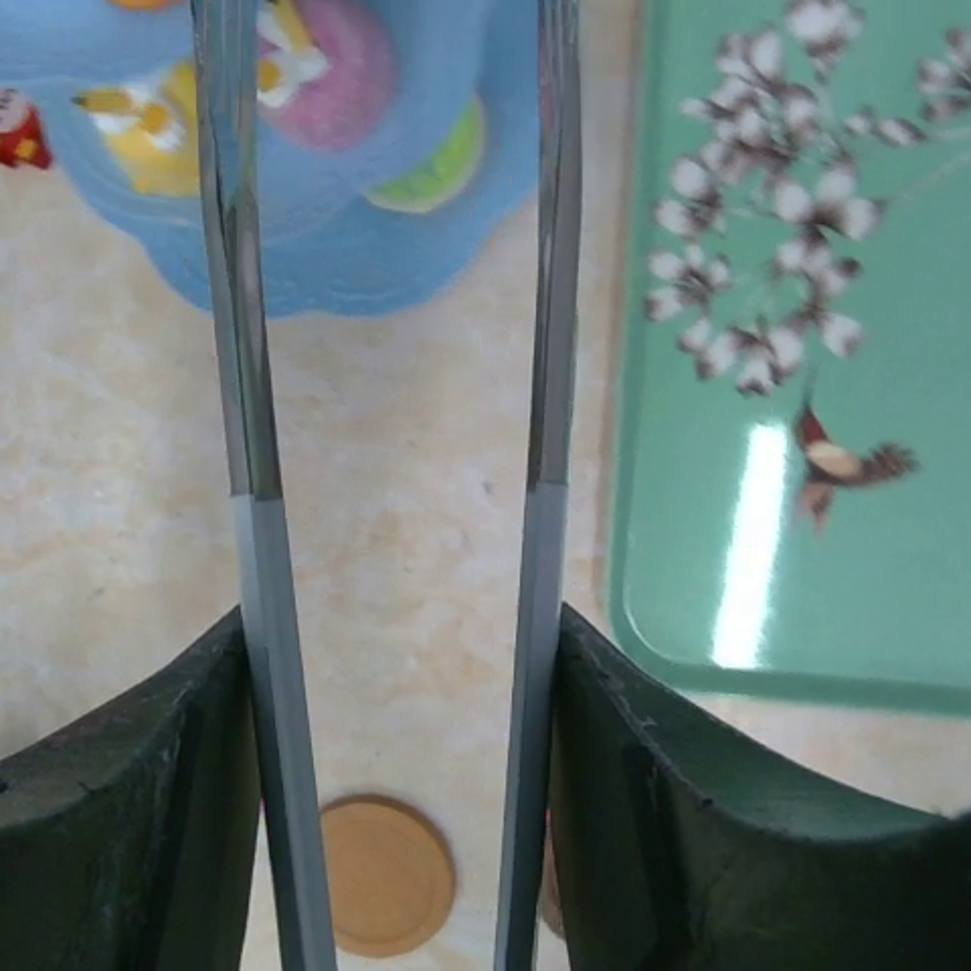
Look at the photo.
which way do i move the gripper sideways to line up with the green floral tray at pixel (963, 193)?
Right.
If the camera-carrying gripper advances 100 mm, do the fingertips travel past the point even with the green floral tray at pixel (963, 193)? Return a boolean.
False
